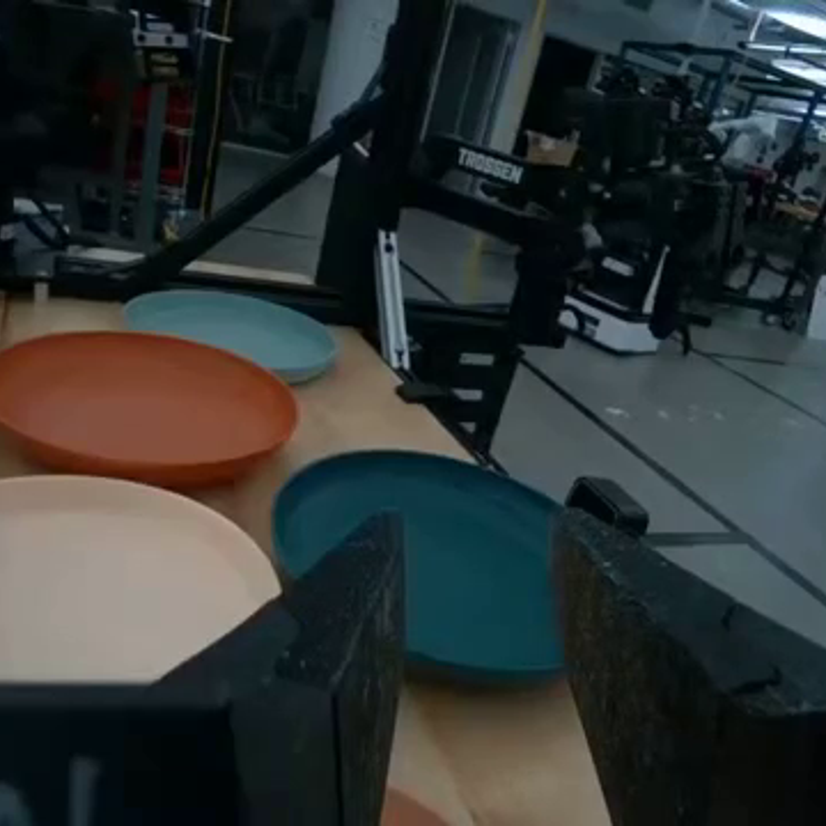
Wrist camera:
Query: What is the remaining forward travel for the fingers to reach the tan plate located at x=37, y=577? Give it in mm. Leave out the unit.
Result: 213
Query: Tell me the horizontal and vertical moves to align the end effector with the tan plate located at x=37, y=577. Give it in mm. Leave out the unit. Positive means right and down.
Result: [-197, +137]
